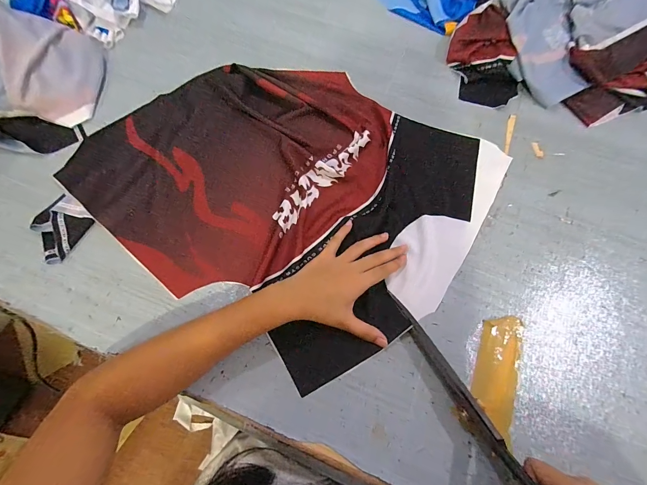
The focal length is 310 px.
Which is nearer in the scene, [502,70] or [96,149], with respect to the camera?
[96,149]

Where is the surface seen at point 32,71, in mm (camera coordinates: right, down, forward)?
(-428, -252, 449)

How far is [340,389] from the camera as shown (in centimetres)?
34.1

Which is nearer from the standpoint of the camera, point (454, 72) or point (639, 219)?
point (639, 219)

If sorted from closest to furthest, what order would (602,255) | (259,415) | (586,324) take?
(259,415), (586,324), (602,255)

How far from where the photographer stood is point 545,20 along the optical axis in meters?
0.505

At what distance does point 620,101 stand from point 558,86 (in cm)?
11.1

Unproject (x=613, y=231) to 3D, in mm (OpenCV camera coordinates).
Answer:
(405, -15, 427)

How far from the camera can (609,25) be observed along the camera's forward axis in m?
0.515

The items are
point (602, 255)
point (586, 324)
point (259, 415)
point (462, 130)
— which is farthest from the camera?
point (462, 130)

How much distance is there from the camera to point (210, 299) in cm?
37.5

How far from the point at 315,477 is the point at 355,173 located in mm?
412

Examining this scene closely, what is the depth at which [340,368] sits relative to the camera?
347mm

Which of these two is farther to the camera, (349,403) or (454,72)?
(454,72)

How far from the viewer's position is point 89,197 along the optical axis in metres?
0.420

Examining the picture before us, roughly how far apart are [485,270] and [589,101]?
1.192 feet

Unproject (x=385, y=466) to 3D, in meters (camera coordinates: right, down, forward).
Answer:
(0.064, 0.230, 0.314)

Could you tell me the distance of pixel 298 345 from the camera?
14.06 inches

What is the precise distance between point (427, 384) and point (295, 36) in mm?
604

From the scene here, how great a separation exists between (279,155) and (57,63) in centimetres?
37.6

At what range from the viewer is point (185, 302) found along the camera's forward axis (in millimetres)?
376

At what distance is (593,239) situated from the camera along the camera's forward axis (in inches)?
16.58

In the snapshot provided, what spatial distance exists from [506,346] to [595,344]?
10.8 cm
